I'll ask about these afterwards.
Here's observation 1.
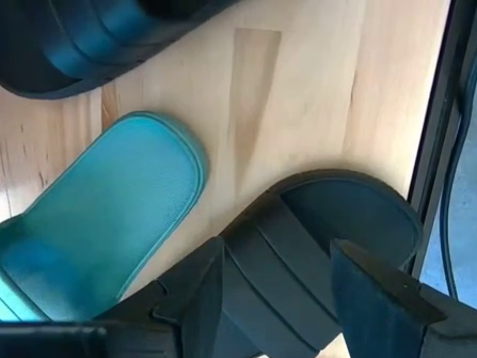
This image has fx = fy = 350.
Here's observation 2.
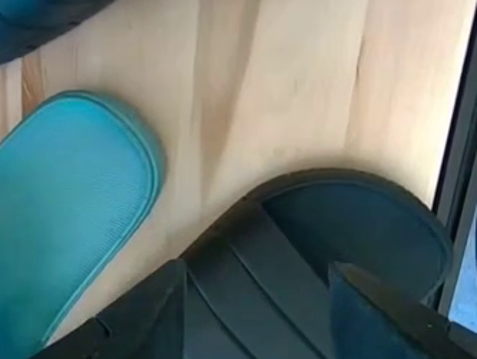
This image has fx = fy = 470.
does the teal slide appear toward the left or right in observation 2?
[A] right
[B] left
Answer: B
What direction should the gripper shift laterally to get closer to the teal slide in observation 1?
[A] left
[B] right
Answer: A
